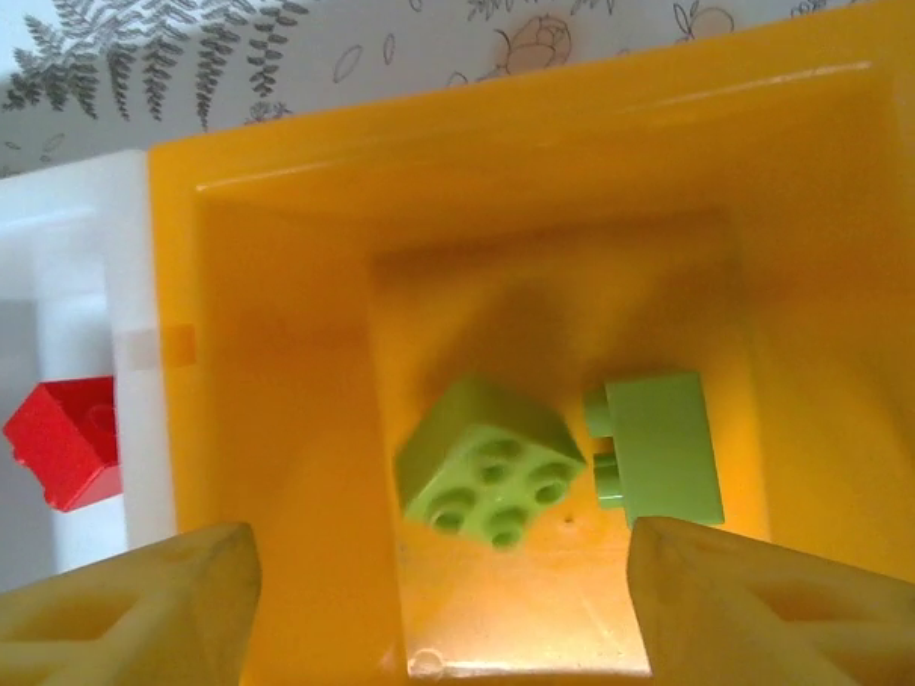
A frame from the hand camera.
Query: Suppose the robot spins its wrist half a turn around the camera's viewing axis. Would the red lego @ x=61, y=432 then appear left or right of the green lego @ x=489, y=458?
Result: right
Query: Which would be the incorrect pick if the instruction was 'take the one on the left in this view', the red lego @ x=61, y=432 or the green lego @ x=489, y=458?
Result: the green lego
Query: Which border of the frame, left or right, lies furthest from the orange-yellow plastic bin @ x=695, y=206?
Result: left
